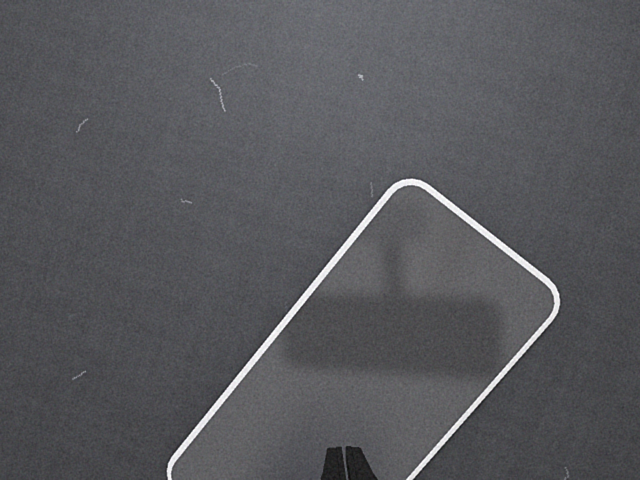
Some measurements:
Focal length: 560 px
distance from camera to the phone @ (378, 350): 7.7 in
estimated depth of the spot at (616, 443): 7.7 in
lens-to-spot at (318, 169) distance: 8.0 in
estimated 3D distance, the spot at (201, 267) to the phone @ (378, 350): 2.8 in
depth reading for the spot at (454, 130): 7.8 in
